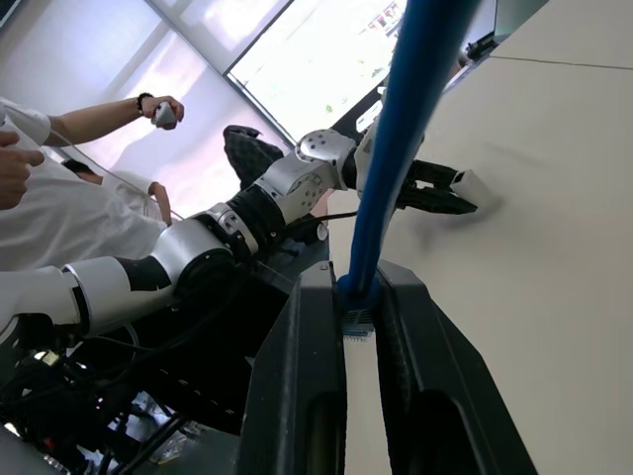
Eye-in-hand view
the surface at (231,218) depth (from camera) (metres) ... 0.39
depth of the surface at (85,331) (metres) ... 0.32
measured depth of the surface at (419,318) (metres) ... 0.07
